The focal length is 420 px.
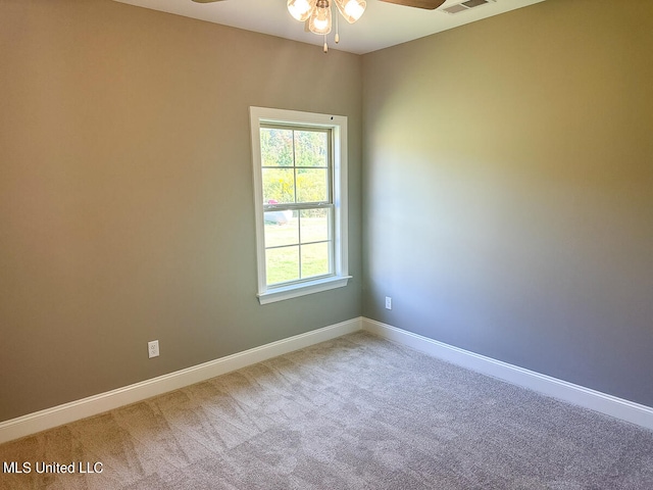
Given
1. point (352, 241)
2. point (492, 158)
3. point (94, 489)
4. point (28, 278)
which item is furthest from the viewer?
point (352, 241)

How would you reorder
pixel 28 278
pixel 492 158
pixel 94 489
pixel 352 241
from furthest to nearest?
1. pixel 352 241
2. pixel 492 158
3. pixel 28 278
4. pixel 94 489

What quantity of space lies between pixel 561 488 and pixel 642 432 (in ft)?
2.74

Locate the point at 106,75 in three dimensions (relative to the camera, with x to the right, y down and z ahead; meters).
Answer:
(-1.35, -1.04, 2.58)

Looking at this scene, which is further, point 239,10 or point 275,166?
point 275,166

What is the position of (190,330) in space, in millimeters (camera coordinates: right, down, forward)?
(-1005, 629, 3102)

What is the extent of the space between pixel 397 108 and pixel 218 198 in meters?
1.72

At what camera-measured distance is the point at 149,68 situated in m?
2.73

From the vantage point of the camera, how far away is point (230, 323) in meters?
3.30

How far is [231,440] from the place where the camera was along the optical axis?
2.43m

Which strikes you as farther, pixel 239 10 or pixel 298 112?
pixel 298 112

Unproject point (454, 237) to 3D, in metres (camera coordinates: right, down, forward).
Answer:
(1.02, -0.06, 3.34)

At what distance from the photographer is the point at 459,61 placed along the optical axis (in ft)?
10.3

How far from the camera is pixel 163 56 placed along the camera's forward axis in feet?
9.12

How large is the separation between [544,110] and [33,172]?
3155mm

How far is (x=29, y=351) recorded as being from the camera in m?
2.49

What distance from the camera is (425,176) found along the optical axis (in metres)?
3.48

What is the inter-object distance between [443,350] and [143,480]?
2.37 metres

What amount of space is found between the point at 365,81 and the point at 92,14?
221cm

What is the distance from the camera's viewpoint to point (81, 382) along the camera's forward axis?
105 inches

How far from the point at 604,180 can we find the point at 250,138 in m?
2.40

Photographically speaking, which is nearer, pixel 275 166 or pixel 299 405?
pixel 299 405

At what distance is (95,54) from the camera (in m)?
2.54
